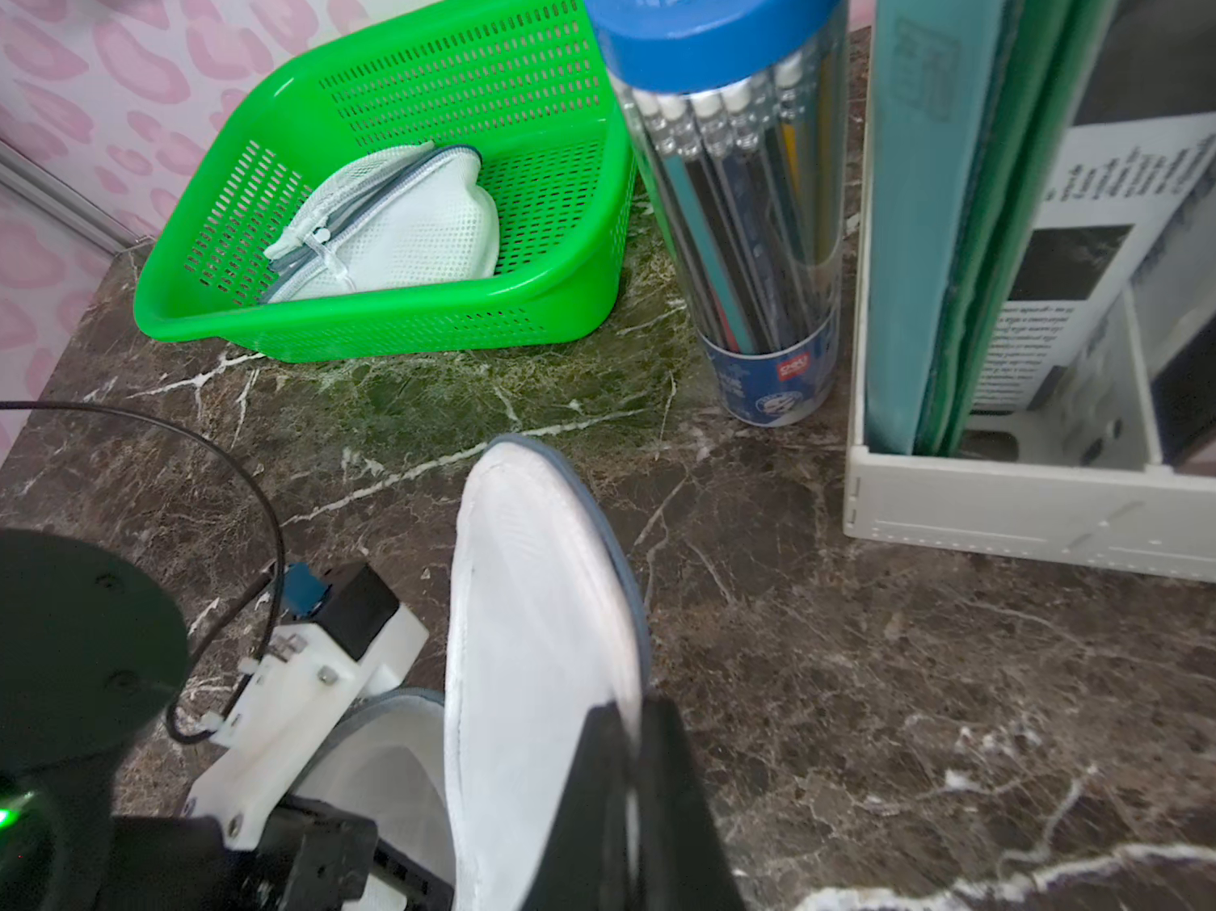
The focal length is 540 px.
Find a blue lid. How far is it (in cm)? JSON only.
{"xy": [698, 10], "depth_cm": 12.6}
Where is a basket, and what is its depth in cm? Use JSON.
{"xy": [482, 71], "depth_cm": 43.3}
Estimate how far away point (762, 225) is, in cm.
17.5
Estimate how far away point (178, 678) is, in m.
0.129
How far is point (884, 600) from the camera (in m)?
0.247
